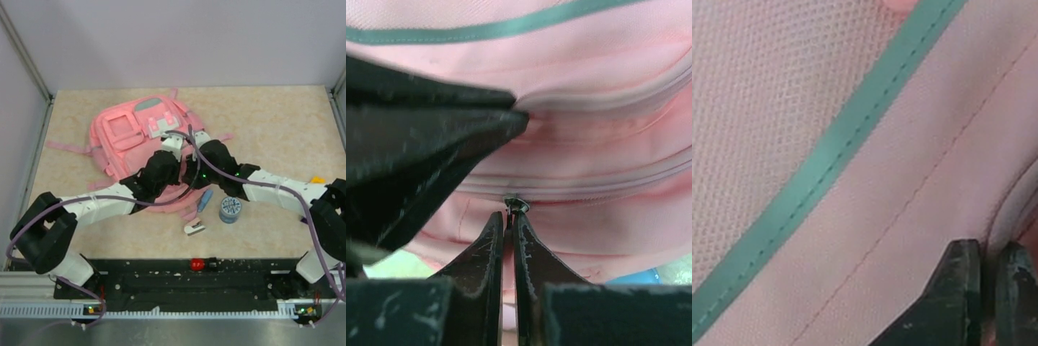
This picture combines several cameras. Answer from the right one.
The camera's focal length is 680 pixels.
Input: Can you tell how far the student bag at <703, 145> is from the camera?
Output: 17.9 centimetres
Input: which of point <930, 210> and point <733, 51> does the camera see from farther away
Output: point <733, 51>
Input: Estimate how far from the lens point <912, 220> is.
Output: 15.6 centimetres
Input: Tell me the distance from the viewpoint to point <721, 229>.
Output: 17.5 centimetres
